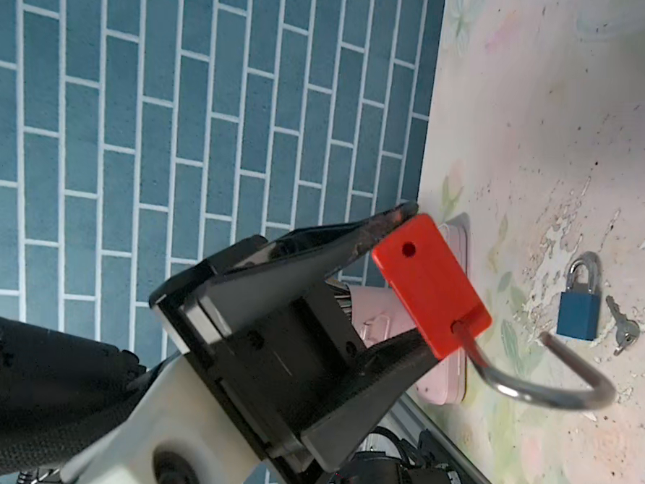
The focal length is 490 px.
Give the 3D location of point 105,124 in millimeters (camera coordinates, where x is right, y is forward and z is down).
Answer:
(-261, 705, -129)

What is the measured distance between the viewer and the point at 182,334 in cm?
20.1

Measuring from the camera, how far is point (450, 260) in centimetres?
14.3

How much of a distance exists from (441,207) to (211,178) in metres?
0.321

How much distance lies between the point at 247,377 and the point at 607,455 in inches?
11.64

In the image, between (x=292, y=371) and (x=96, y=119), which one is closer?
(x=292, y=371)

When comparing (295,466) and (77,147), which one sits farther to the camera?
(77,147)

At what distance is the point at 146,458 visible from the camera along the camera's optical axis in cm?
12.9

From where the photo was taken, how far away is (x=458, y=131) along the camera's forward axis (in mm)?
630

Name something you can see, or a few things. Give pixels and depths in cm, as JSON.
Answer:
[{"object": "red padlock", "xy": [431, 291], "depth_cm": 14.4}]

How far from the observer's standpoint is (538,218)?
17.62 inches

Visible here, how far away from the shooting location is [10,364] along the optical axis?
21.3 centimetres

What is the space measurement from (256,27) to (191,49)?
0.089 metres

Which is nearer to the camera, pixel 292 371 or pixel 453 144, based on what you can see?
pixel 292 371

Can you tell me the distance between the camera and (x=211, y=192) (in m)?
0.740

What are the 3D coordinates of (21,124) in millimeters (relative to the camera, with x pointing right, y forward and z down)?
(-345, 686, -120)

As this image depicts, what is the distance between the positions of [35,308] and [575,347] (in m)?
0.662

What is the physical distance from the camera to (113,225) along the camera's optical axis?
717 mm
